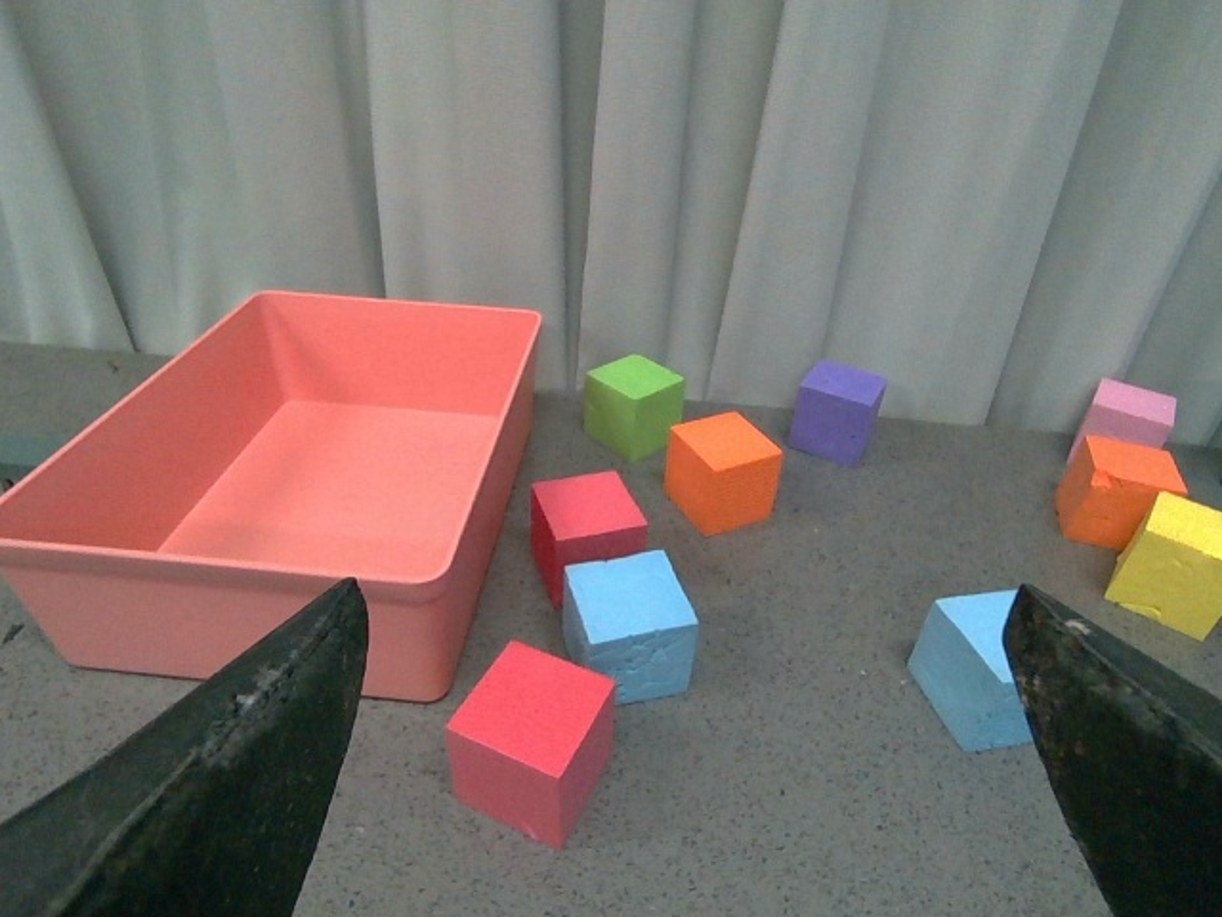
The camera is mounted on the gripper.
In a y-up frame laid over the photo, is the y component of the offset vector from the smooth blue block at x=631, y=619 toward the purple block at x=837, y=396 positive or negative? positive
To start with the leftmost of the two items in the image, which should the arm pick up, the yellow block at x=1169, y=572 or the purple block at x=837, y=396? the purple block
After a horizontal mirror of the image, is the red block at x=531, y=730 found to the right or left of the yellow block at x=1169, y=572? right
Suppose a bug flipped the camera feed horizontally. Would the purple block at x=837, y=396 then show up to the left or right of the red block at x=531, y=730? left
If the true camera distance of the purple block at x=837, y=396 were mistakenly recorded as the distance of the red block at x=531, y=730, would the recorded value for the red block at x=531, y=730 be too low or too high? too high
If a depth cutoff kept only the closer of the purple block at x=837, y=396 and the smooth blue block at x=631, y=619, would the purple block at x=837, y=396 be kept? no
